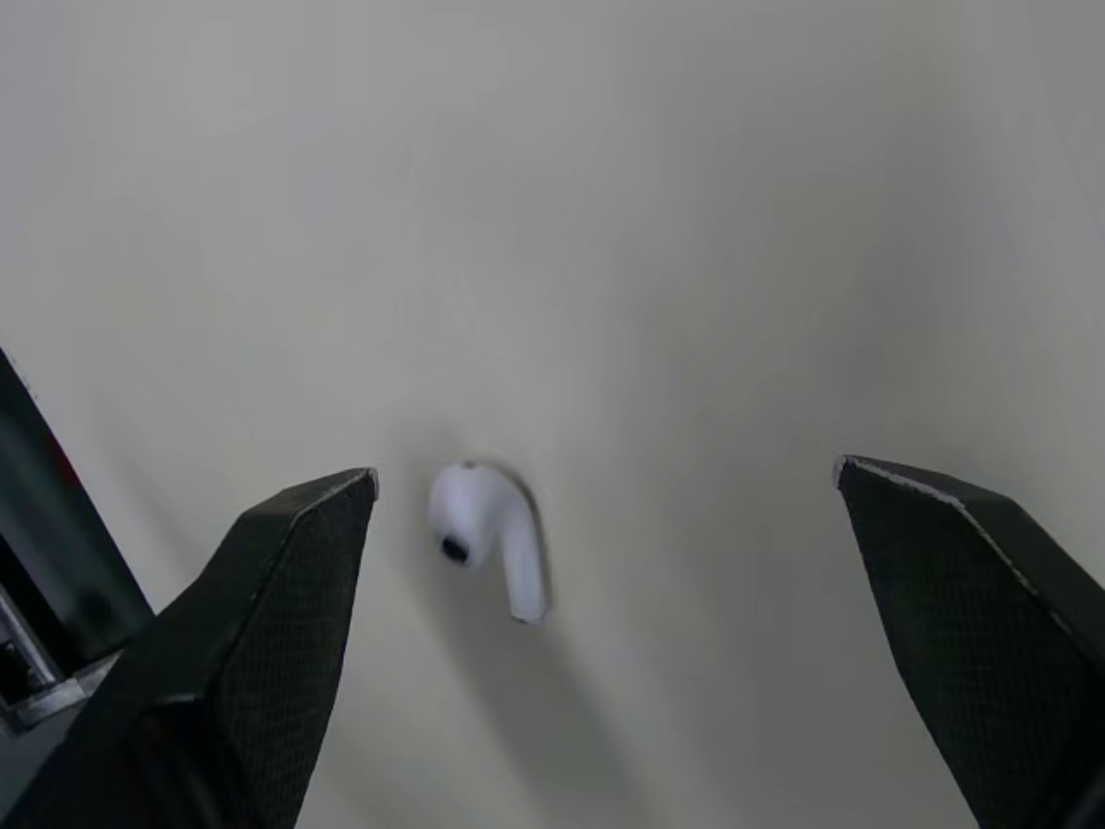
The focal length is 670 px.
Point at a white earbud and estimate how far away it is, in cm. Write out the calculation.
Location: (480, 513)
Endpoints: (437, 482), (543, 574)
Size in the image = sqrt((543 - 437)^2 + (574 - 482)^2) = 140 px
True size ≈ 2.6 cm
Distance = focal length * true size / size in the image = 670 * 2.6 / 140 = 12.4 cm
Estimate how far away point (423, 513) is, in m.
0.122
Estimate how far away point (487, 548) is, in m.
0.121
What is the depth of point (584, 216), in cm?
10.6
